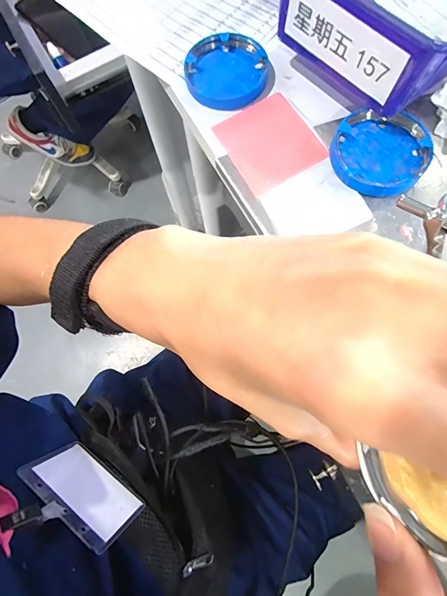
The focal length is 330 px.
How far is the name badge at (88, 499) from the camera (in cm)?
31.5
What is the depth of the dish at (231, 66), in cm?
31.3
